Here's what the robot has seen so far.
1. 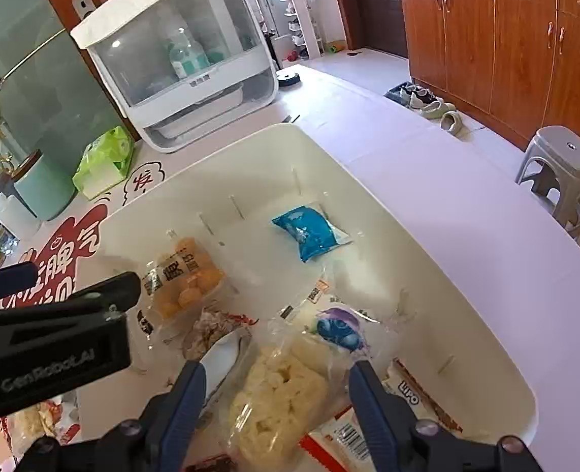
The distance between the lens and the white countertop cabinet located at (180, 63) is 40.9 centimeters.
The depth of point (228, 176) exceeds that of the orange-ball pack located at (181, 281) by 5.2 centimeters.
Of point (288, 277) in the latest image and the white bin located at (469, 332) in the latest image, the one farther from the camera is point (288, 277) in the latest image.
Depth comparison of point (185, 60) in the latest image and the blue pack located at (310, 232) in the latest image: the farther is point (185, 60) in the latest image.
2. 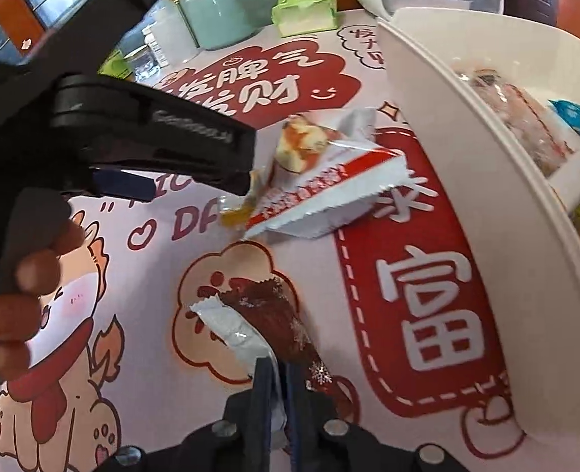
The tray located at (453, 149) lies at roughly 15.0 centimeters from the camera.
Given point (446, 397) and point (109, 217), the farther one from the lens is point (109, 217).
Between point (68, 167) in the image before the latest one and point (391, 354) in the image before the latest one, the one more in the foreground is point (391, 354) in the image before the latest one.
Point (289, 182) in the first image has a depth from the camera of 33.2 centimeters.
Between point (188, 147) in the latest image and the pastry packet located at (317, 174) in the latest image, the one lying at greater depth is the pastry packet located at (317, 174) in the latest image.
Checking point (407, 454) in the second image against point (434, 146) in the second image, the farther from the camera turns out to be point (434, 146) in the second image.
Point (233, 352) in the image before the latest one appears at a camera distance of 18.9 centimeters.
